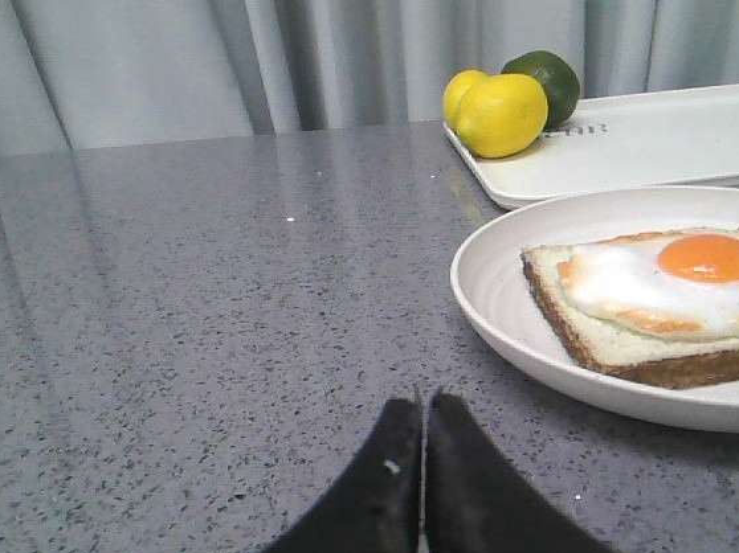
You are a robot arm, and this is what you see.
(1) Judging by the image, how wide do you think the lemon @ (502, 113) is? Measure in inches.
Solution: 2.9in
(2) Let me check the distance from the bread @ (605, 347) to the lemon @ (502, 113). Measure in inches.
Solution: 11.9in
(3) Of the lemon @ (502, 113) and the bread @ (605, 347), which lies nearer to the camera?
Solution: the bread
